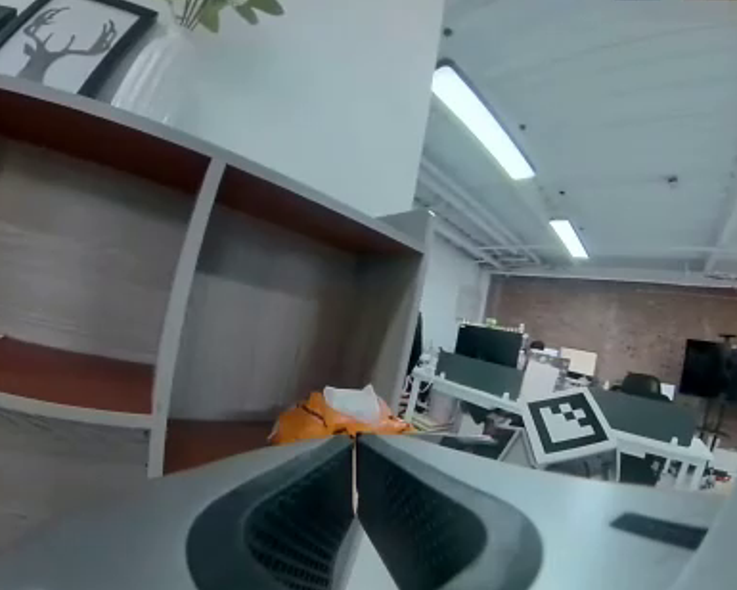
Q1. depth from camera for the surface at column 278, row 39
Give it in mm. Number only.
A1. 337

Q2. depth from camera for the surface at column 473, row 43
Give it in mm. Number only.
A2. 1431

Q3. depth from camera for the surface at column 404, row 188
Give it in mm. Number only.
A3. 519

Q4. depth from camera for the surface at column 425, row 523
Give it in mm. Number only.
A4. 71

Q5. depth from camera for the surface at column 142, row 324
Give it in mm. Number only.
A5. 278

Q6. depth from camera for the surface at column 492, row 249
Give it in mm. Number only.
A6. 4752

